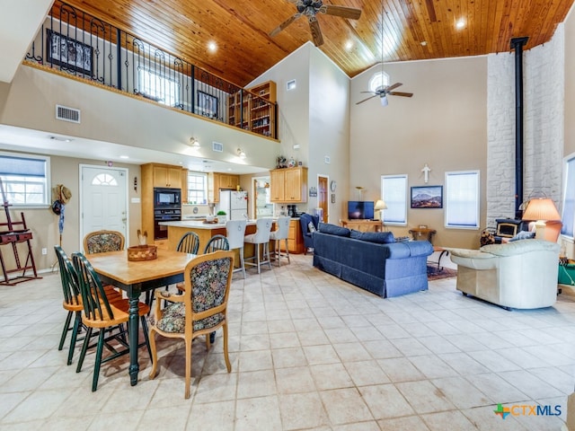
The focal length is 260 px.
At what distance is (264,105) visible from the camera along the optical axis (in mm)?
8094

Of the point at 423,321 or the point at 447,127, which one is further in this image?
the point at 447,127

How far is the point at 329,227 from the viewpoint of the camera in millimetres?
4977

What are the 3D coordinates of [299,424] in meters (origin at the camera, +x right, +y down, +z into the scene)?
(0.07, 1.25, 1.58)

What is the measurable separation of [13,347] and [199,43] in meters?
6.79

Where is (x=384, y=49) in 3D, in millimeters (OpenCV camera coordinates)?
(2612, -4484, 7145)

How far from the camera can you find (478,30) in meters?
5.92

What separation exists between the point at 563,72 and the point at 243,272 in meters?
7.12

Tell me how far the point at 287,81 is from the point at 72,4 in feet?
16.0

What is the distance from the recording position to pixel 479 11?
527 centimetres

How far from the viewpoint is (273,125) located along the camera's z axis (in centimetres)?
780

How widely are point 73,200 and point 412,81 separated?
9.21 meters

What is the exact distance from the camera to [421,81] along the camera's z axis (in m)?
7.70

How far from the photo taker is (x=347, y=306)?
135 inches

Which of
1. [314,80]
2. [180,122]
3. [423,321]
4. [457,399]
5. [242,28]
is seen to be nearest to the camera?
[457,399]

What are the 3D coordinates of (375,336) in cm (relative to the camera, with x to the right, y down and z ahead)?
(88, 121, 265)

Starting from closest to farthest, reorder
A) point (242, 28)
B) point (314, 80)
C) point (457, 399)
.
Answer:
point (457, 399) < point (242, 28) < point (314, 80)

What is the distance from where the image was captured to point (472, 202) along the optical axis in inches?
281

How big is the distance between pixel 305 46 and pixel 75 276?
24.1 feet

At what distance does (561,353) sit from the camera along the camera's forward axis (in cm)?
233

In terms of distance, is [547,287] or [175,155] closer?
[547,287]

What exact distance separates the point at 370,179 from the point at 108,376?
8.14 metres

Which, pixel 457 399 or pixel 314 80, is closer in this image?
pixel 457 399
